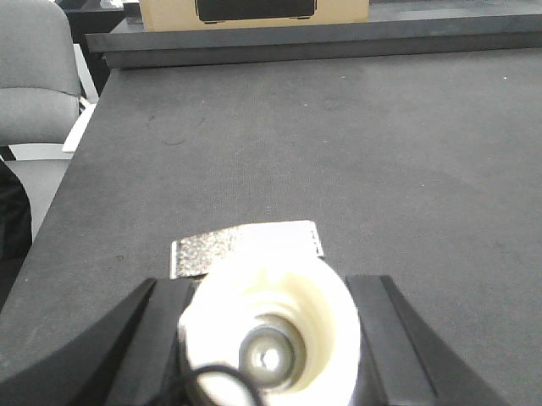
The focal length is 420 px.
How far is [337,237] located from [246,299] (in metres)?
0.45

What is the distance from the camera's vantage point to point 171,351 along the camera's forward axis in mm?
89

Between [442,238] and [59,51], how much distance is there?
0.97 meters

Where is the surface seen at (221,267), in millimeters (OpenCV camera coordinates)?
(-10, 21, 109)

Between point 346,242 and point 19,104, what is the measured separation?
0.94 metres

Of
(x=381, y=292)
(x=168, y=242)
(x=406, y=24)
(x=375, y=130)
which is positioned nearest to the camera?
(x=381, y=292)

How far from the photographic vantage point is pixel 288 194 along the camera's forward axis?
0.61m

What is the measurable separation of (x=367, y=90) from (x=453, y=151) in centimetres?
22.2

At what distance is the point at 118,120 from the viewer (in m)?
0.77

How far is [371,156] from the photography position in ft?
2.20

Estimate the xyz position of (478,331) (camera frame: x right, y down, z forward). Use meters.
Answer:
(0.229, 0.153, 0.441)

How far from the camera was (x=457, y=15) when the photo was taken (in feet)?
2.96

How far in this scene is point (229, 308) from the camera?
0.338 feet

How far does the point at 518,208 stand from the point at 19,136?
1105mm

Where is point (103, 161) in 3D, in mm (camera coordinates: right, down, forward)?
(-256, -39, 677)

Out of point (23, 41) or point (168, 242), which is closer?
point (168, 242)

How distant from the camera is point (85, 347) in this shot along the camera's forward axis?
0.278 feet

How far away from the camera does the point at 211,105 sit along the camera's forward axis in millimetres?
794

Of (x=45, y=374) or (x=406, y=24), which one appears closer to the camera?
(x=45, y=374)

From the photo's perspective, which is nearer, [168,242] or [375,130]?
[168,242]

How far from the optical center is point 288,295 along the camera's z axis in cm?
11.0

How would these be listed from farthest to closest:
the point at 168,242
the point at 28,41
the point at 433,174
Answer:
the point at 28,41, the point at 433,174, the point at 168,242

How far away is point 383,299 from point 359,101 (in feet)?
2.40
